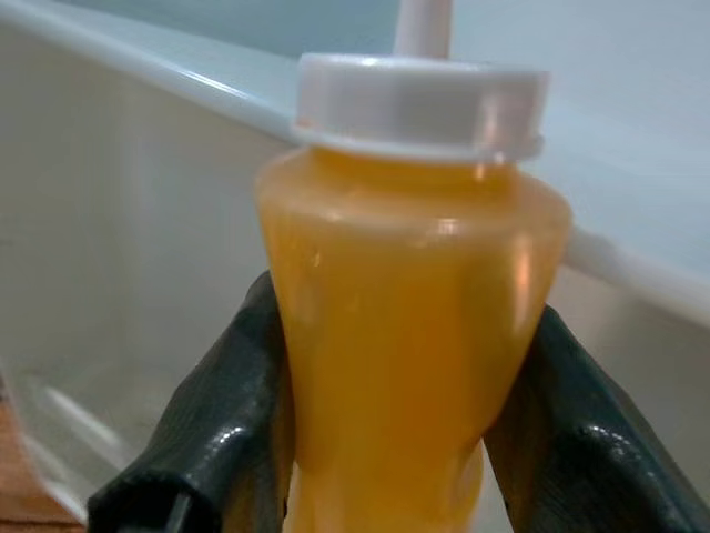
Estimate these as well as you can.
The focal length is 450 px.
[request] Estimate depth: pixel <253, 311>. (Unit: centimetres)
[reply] 6.8 centimeters
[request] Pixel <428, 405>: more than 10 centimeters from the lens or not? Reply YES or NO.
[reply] NO
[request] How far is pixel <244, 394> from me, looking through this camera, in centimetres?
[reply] 5.7 centimeters
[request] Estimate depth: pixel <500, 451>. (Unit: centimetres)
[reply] 6.9 centimeters
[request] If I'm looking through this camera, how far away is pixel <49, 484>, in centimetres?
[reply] 31.3 centimeters
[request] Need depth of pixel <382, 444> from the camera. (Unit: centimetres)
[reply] 6.6 centimeters
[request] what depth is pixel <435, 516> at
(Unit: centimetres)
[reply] 7.4 centimeters
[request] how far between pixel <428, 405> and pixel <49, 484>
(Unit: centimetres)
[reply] 36.0 centimeters
